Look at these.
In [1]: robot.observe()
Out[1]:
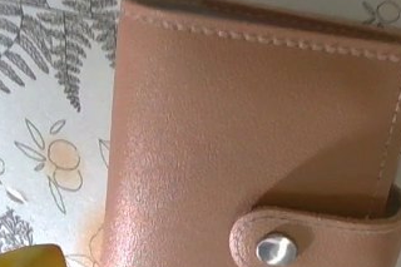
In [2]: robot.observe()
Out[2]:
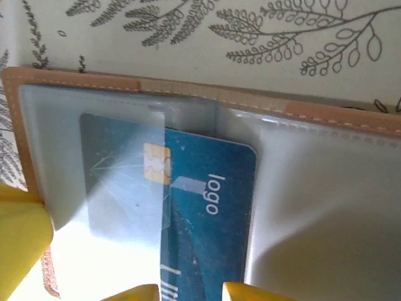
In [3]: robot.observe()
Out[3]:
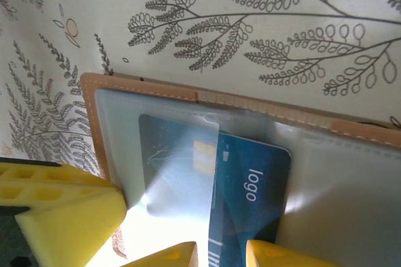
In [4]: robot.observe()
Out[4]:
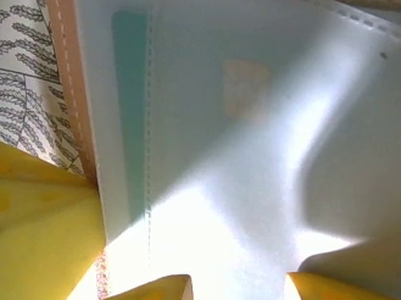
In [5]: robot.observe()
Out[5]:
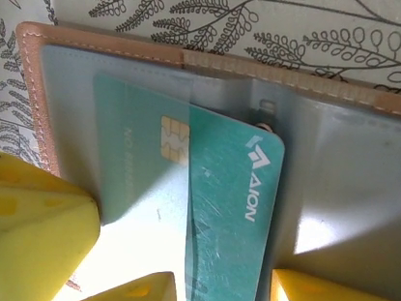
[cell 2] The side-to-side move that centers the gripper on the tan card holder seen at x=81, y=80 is three centimetres left.
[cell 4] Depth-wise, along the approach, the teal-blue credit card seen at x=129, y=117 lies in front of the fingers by two centimetres.
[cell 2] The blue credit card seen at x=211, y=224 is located two centimetres from the end effector's fingertips.
